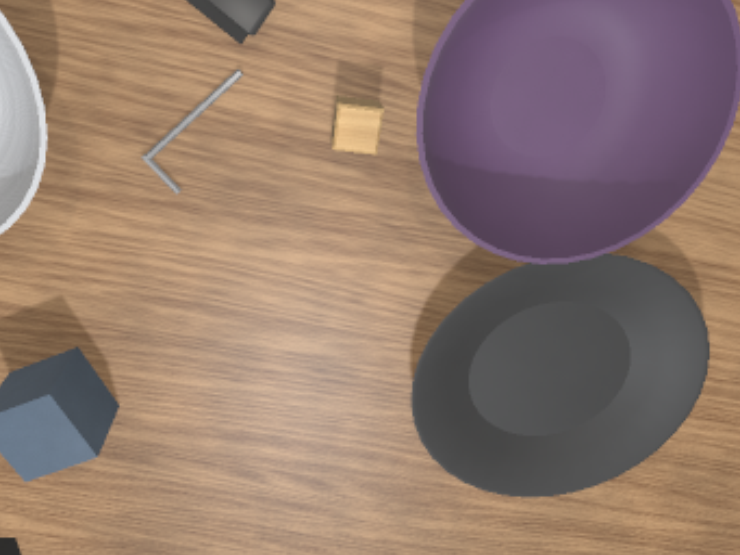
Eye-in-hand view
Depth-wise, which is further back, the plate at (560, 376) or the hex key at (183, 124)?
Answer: The plate.
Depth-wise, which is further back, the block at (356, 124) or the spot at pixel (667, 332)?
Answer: The spot at pixel (667, 332).
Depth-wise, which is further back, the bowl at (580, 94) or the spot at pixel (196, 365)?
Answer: The spot at pixel (196, 365).
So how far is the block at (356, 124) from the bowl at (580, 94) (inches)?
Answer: Around 4.6 in.
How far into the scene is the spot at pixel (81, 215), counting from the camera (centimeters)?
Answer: Around 34.1 cm.
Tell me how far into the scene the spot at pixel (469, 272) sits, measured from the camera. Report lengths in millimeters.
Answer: Around 378 mm.
